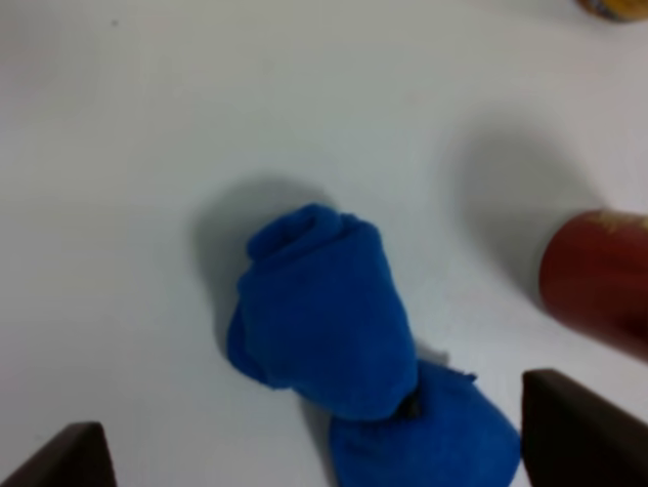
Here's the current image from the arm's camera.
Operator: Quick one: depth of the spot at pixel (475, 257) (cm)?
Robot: 31.0 centimetres
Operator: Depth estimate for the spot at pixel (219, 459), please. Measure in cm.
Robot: 29.6 centimetres
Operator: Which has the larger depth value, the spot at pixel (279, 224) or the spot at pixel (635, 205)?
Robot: the spot at pixel (635, 205)
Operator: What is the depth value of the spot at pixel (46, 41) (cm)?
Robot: 26.4 centimetres
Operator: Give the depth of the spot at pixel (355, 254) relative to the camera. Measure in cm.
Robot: 24.9 centimetres
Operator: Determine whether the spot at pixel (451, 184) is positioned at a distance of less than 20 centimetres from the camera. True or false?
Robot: false
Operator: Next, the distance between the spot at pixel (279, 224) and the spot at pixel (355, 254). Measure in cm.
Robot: 3.7 centimetres
